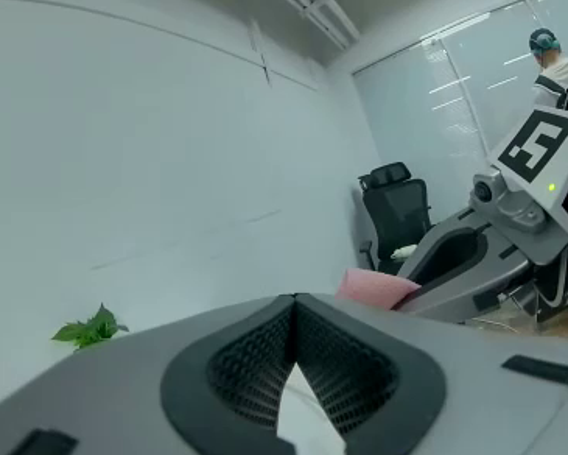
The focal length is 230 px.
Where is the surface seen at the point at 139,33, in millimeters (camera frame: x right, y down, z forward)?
(-731, -916, 808)

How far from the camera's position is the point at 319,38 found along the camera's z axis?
2.47 meters

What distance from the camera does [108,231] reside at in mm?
715

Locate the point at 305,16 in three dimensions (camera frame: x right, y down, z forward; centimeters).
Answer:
(19.6, -192.8, 163.6)

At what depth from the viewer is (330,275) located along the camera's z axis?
174.5 centimetres

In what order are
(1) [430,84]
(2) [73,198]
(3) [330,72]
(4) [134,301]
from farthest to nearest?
(3) [330,72] → (1) [430,84] → (4) [134,301] → (2) [73,198]

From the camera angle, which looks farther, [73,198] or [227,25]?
[227,25]

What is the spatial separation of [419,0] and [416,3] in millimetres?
54

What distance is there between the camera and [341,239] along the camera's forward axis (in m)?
1.99

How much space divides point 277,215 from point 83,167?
3.302 ft

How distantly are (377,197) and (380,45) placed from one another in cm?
184.6

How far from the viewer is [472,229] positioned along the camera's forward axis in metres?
0.17

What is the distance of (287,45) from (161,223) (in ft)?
6.98

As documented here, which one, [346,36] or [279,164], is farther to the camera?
[346,36]

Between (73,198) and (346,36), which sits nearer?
(73,198)

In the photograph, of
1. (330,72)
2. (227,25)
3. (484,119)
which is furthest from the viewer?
(330,72)

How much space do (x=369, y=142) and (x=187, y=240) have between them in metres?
2.39

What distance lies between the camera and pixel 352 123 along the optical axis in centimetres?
259.8

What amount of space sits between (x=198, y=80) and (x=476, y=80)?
2.63m

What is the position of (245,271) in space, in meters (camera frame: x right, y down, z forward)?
(-0.188, 0.219, 1.153)

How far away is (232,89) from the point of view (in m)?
1.26

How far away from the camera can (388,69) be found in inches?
85.99

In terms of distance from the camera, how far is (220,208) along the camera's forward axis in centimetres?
109.5
